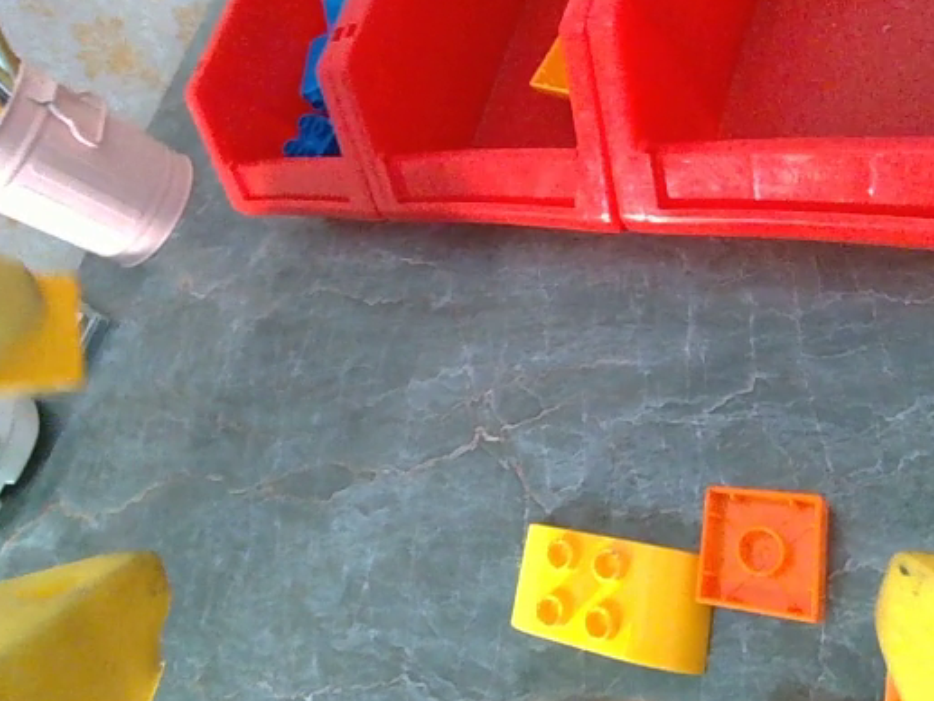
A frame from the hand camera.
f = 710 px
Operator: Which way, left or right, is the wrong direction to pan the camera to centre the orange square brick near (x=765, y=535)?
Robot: left
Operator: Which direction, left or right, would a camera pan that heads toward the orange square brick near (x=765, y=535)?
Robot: right
